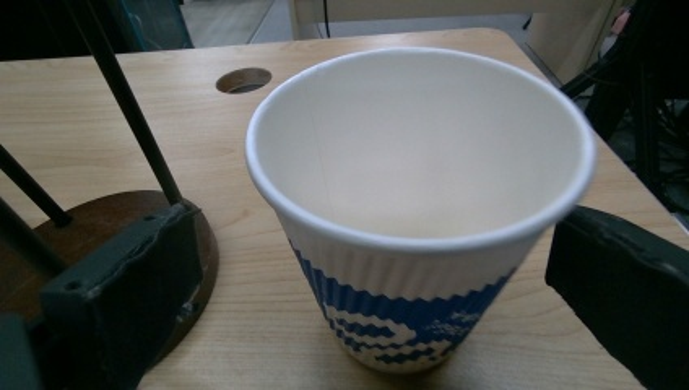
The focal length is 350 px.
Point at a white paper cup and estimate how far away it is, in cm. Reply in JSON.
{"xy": [421, 150], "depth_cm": 12.8}
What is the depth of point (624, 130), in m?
1.28
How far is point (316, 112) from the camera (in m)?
0.11
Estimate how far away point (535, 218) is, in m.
0.06
